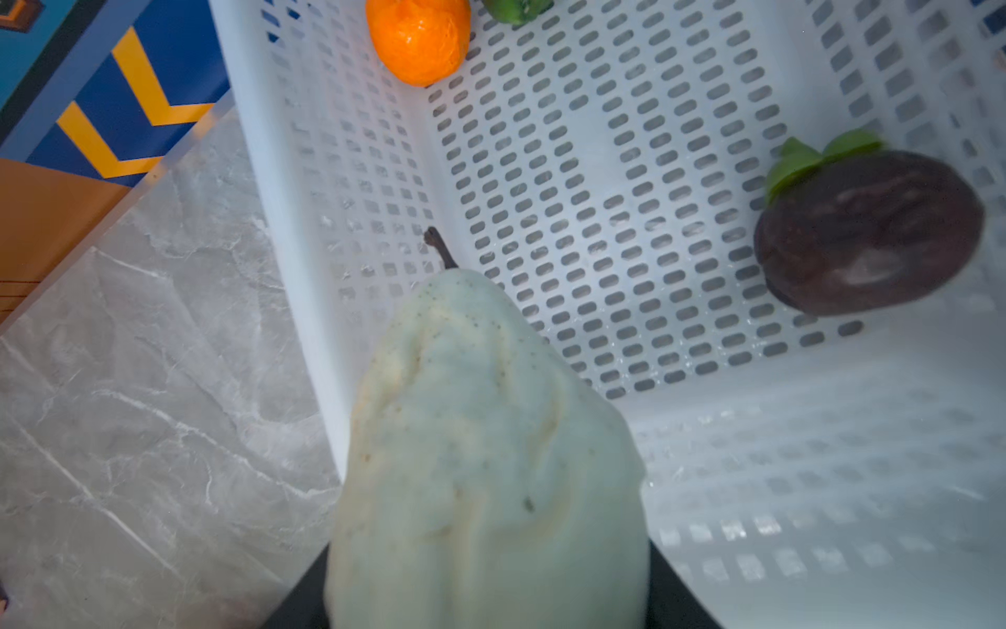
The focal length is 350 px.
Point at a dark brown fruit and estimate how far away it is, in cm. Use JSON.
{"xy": [871, 232], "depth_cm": 11.9}
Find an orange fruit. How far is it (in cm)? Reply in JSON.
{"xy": [421, 31], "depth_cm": 18.9}
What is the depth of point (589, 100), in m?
0.20
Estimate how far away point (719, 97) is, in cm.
17.9
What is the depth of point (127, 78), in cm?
27.9
